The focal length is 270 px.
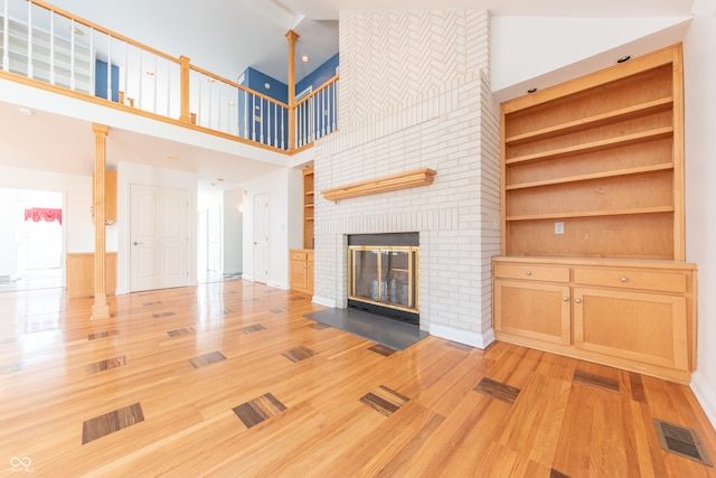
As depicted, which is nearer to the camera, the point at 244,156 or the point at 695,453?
the point at 695,453

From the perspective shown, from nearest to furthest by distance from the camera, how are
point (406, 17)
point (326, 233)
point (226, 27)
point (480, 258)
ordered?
point (480, 258) < point (406, 17) < point (326, 233) < point (226, 27)

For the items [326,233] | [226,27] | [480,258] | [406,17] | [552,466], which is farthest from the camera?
[226,27]

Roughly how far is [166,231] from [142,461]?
529 cm

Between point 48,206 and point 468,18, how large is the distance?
12979mm

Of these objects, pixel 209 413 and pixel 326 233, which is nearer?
pixel 209 413

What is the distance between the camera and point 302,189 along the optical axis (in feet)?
17.9

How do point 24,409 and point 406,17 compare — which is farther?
point 406,17

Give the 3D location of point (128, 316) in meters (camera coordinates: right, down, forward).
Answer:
(-2.84, 0.95, 3.36)

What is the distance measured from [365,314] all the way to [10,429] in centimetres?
275

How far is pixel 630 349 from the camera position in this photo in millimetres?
1944

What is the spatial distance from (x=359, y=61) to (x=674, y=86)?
3.05 metres

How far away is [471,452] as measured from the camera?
1.21 m

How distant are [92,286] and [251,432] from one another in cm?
519

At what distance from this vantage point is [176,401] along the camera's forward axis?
158cm

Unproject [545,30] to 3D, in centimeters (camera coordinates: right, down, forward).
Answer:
(158, -176, 230)

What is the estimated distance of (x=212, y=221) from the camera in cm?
864

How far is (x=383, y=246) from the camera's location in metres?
3.33

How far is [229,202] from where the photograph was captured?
7883 mm

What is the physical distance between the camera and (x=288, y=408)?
1.52m

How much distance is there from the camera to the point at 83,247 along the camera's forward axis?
5.84 metres

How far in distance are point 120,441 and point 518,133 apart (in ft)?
12.7

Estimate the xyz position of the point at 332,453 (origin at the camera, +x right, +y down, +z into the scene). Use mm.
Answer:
(-111, 943, 1196)
